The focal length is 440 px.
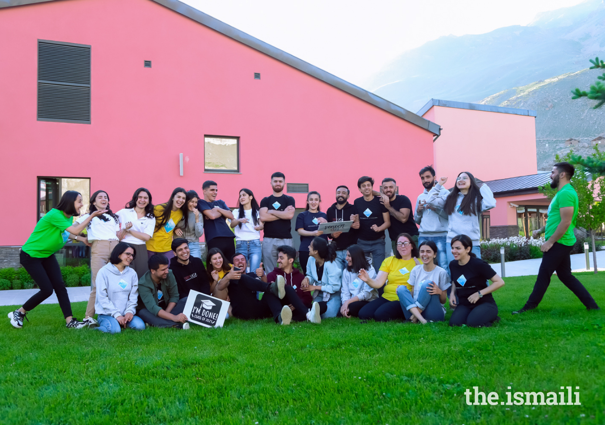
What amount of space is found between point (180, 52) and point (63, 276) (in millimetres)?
7657

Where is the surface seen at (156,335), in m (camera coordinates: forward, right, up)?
(5.79, -1.91, -1.61)

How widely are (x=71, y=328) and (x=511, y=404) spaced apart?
19.0 ft

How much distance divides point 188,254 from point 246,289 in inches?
41.9

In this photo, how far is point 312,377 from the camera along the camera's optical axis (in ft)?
12.6

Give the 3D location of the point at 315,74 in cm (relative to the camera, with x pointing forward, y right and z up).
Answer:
(1533, 44, 479)

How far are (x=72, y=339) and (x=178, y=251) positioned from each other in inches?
74.5

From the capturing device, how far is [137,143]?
1343 cm

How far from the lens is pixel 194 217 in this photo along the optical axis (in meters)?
7.57

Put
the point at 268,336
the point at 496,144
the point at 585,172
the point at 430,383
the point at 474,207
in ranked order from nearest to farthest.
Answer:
the point at 430,383
the point at 585,172
the point at 268,336
the point at 474,207
the point at 496,144

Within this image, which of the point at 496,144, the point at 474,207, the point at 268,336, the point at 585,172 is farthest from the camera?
the point at 496,144

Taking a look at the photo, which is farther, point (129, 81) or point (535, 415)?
point (129, 81)

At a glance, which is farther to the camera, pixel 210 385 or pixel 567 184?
pixel 567 184

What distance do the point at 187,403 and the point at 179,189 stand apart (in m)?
4.58

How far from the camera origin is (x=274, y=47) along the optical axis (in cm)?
1503

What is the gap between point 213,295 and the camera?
23.3ft

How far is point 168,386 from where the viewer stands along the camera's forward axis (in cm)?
375

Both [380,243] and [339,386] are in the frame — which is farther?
[380,243]

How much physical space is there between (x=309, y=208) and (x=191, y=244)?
7.37 ft

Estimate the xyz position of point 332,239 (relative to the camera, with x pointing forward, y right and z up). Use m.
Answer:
(8.06, 0.55, -0.50)

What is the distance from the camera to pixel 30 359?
4625mm

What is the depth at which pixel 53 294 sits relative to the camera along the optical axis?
1148 centimetres

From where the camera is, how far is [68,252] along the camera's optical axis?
13.2 meters
